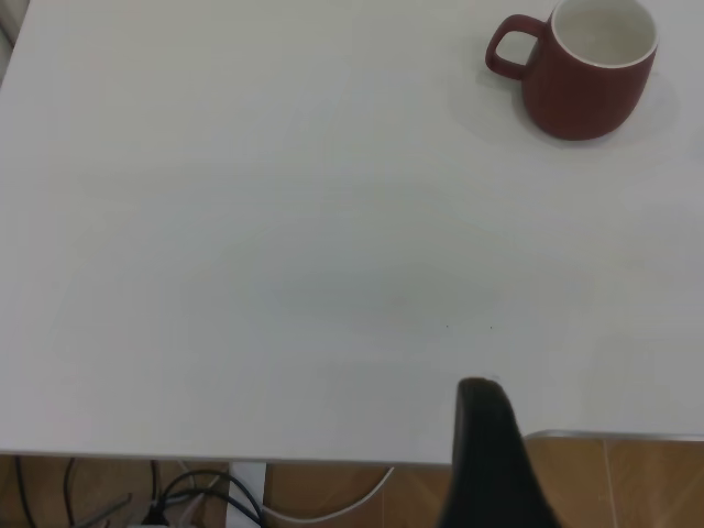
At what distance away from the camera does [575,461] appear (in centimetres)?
125.9

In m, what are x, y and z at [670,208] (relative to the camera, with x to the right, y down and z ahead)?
(0.249, -0.051, 0.545)

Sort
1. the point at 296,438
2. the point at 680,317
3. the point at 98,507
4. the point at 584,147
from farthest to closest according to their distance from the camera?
the point at 98,507
the point at 584,147
the point at 680,317
the point at 296,438

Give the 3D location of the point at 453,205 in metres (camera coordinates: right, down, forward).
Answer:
(0.077, -0.055, 0.549)

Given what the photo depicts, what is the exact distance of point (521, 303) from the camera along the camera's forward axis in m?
0.513

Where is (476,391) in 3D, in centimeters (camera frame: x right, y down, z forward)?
(2.1, 2.1, 11.8)

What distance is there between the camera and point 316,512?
1236mm

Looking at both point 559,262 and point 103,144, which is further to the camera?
point 103,144

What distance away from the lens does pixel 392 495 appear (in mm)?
1245

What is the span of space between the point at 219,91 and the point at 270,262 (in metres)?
0.175

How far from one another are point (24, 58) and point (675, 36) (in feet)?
1.935

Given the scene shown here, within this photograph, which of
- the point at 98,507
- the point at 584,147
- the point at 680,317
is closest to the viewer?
the point at 680,317

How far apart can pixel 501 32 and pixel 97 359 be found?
401 millimetres

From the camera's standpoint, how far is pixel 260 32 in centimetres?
62.5

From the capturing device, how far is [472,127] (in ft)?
1.902

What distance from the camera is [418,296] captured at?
51.6 cm

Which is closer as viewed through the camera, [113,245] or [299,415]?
[299,415]

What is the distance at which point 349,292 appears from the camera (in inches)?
20.43

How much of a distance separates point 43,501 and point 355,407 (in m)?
1.043

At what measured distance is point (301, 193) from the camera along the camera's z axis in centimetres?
55.5

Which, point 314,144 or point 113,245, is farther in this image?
point 314,144

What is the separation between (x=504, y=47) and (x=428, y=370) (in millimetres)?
311

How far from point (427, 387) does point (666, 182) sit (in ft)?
0.866
